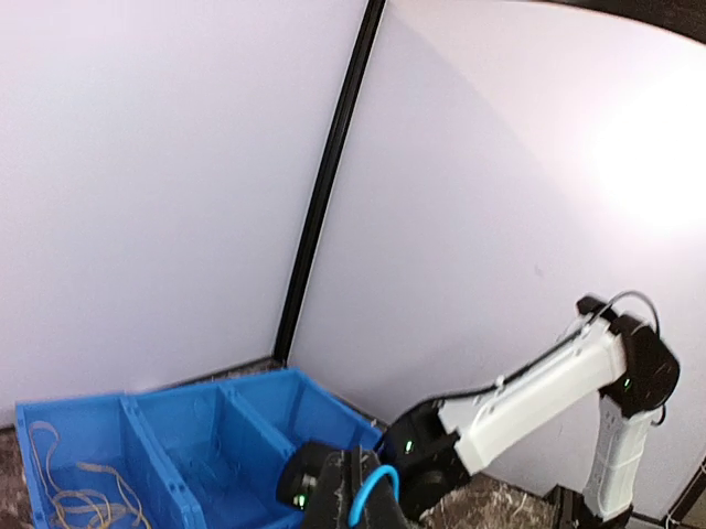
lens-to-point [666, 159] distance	490mm.
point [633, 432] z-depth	296mm.
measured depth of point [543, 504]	543mm.
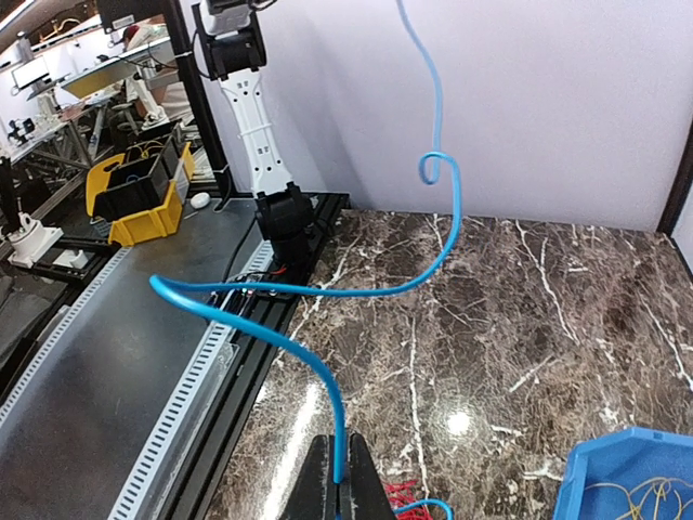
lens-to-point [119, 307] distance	626mm.
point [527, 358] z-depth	440mm.
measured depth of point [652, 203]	577mm.
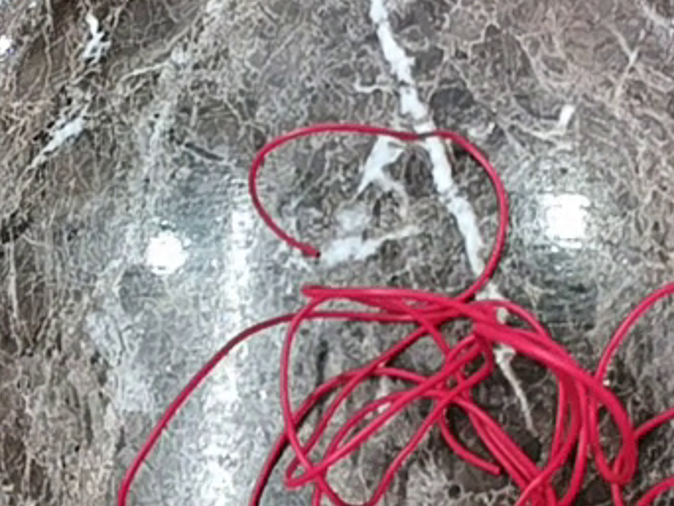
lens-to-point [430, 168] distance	190mm.
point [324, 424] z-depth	170mm.
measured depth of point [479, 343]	166mm.
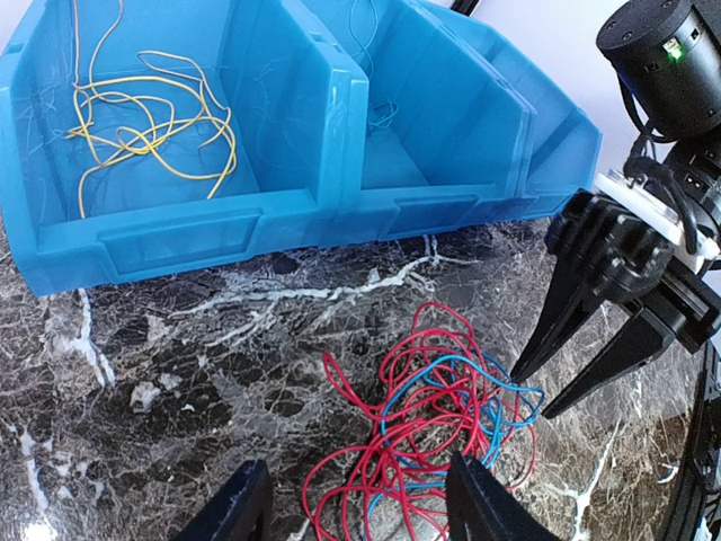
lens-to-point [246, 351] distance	193mm.
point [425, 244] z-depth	288mm.
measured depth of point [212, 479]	152mm.
